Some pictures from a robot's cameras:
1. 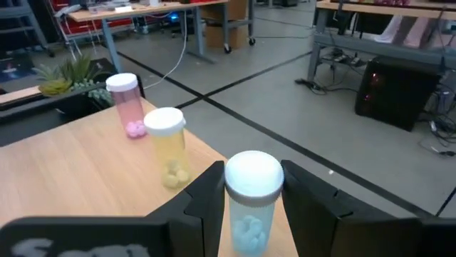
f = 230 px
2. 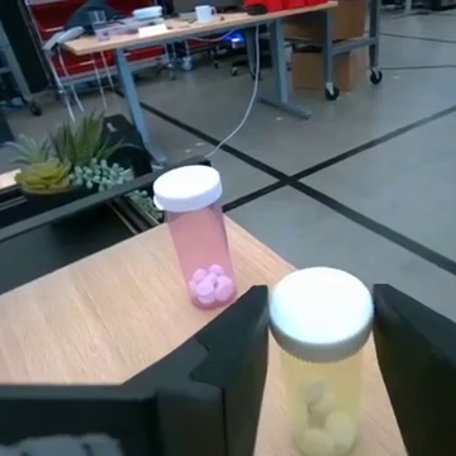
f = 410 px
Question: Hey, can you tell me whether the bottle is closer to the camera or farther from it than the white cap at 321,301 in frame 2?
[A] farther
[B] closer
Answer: [A]

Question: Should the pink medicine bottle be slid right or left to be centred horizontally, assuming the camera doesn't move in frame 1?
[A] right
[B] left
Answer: [A]

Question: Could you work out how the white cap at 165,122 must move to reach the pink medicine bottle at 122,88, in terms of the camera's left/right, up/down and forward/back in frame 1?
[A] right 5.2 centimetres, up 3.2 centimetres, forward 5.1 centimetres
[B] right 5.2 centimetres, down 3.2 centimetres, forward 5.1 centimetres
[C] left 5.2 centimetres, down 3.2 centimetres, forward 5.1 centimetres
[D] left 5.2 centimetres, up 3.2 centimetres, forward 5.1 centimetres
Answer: [D]

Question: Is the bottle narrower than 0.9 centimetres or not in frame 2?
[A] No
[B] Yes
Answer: [A]

